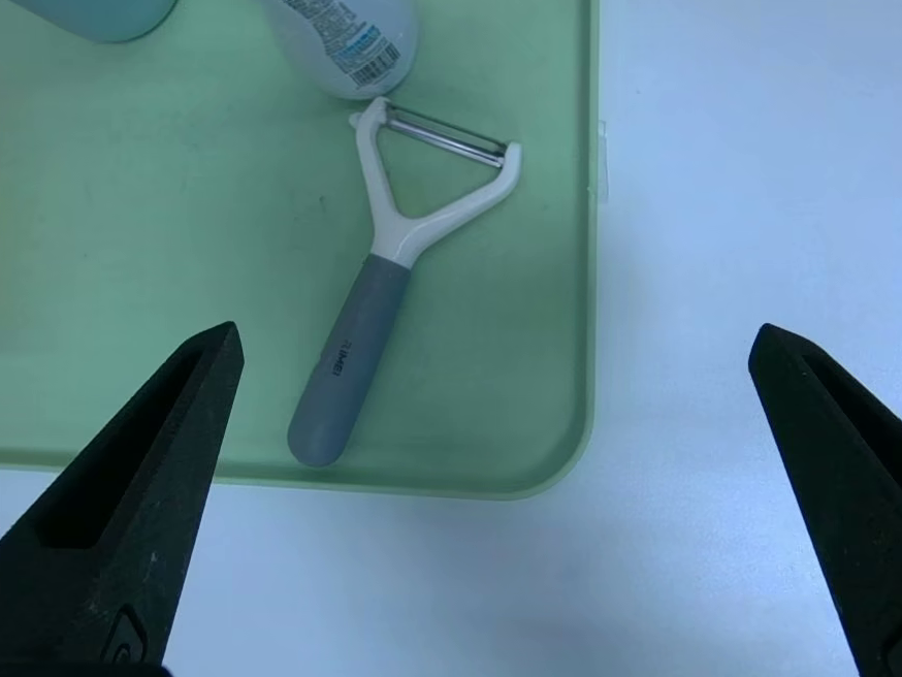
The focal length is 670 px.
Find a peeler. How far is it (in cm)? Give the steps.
Location: (331, 400)
Endpoints: (326, 465), (443, 122)
Size in pixels = √((443 - 326)² + (465 - 122)²) = 362 px
True size ≈ 14.0 cm
Distance = focal length · true size / size in pixels = 670 · 14.0 / 362 = 25.9 cm
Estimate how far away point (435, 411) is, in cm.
26.6
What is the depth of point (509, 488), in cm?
26.0
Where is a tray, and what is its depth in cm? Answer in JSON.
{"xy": [166, 218], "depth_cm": 29.1}
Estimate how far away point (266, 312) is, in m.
0.282
